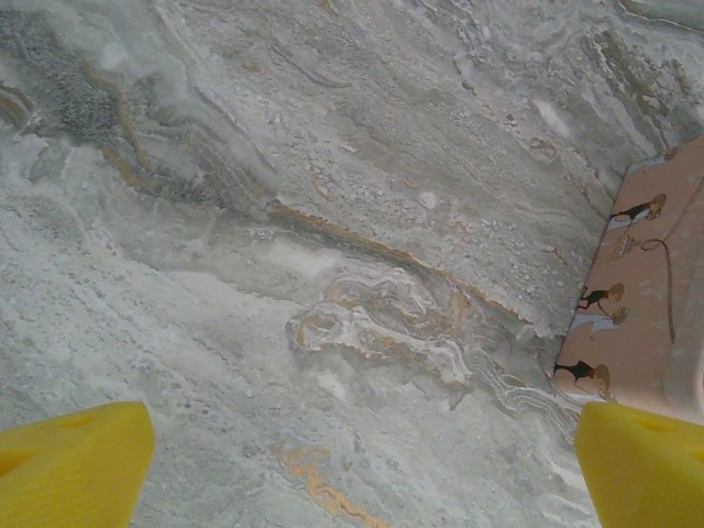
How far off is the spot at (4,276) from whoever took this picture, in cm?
18.2 cm
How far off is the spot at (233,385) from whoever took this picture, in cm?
20.2 cm
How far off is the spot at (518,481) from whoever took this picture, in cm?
23.7 cm
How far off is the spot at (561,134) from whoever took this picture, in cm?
28.7 cm
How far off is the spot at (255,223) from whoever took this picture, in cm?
21.7 cm
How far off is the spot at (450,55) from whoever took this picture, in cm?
27.0 cm
